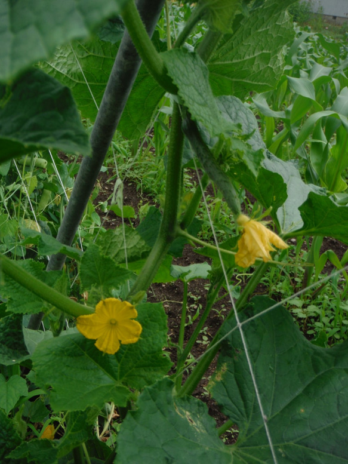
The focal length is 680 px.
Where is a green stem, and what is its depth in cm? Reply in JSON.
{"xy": [168, 207], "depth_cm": 59.5}
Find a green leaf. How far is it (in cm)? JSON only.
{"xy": [101, 369], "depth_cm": 58.5}
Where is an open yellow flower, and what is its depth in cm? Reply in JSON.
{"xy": [111, 325], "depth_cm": 54.4}
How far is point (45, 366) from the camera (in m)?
0.56
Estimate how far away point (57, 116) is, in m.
0.42
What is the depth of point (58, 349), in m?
0.57
